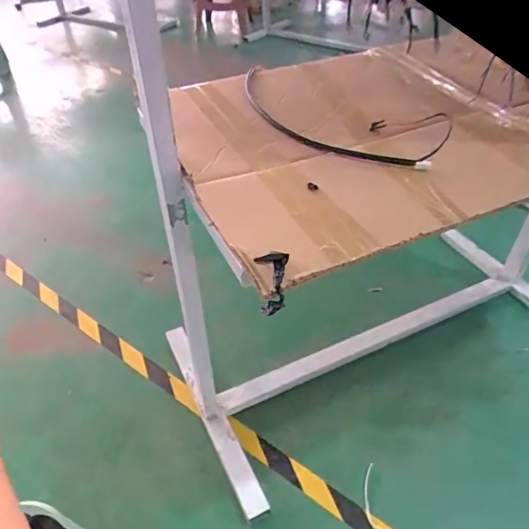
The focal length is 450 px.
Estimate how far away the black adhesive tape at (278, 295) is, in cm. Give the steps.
Endpoints: (269, 252), (277, 311)
Physical size ≈ 6.0 cm
Size in pixels = √((277 − 269)² + (311 − 252)²) = 60 px
Distance from the camera = focal length × physical size / size in pixels = 450 × 6.0 / 60 = 45.0 cm
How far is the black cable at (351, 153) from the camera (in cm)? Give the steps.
Endpoints: (244, 89), (448, 140)
Physical size ≈ 32.4 cm
Size in pixels = √((448 − 244)² + (140 − 89)²) = 210 px
Distance from the camera = focal length × physical size / size in pixels = 450 × 32.4 / 210 = 69.4 cm
